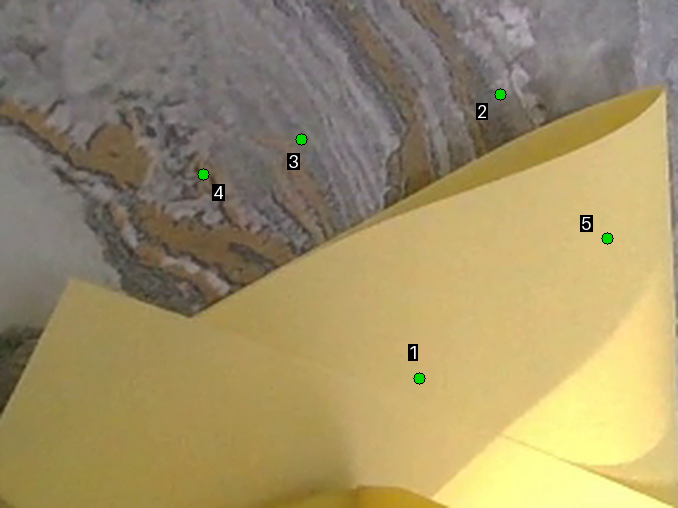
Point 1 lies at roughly 9.5 centimeters from the camera.
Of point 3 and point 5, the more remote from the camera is point 5.
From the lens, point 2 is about 9.7 centimeters away.
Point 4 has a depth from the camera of 7.6 centimeters.
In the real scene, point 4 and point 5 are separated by 5.2 centimeters, point to point.
